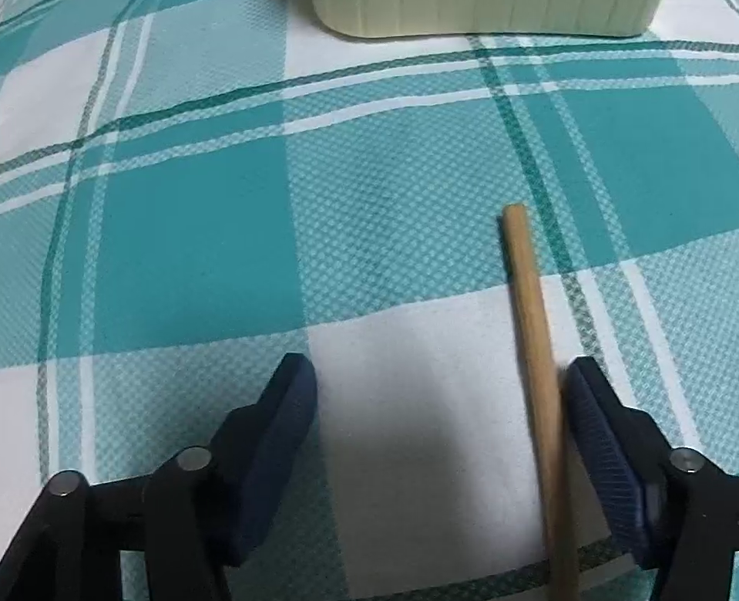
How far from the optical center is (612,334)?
121 mm

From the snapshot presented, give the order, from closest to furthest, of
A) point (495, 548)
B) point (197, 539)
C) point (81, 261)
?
point (197, 539) < point (495, 548) < point (81, 261)

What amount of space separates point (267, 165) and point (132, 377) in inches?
3.19

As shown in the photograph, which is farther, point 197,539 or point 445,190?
point 445,190

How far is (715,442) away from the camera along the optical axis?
10.6 cm

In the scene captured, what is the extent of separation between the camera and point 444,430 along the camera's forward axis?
4.61 inches

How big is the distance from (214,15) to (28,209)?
0.12 m

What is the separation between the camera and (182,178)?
154 mm

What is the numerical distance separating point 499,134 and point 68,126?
18.5cm

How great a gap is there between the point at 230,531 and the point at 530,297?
93mm

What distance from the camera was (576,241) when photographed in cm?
13.3

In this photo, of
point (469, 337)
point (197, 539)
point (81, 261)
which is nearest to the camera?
point (197, 539)

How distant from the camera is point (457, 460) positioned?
0.374 feet

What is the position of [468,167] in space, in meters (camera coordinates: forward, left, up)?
(0.145, -0.031, 0.042)

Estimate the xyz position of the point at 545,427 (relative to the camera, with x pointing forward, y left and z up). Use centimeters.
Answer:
(11.0, -4.3, -3.2)

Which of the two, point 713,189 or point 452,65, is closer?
point 713,189

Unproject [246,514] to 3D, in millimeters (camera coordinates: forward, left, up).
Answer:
(76, 23, -38)

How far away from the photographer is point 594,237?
5.23 inches

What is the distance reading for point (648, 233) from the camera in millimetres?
131

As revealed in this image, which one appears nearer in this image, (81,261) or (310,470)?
(310,470)

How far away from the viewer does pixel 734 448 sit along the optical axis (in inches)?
4.08

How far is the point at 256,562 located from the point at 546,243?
122 millimetres

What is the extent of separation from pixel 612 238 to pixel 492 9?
10.2cm
